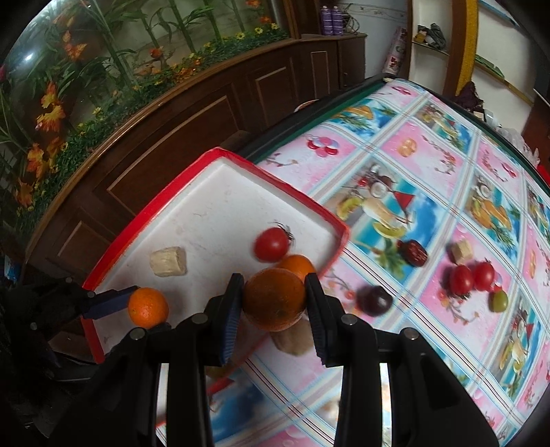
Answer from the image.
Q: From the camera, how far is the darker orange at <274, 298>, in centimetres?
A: 9.8 centimetres
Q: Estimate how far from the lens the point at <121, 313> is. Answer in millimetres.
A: 188 millimetres
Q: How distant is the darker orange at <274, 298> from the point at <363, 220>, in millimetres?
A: 153 millimetres
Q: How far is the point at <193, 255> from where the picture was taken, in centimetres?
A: 21.3 centimetres
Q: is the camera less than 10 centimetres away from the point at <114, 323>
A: no
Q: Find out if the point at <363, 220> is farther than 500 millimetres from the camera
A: no
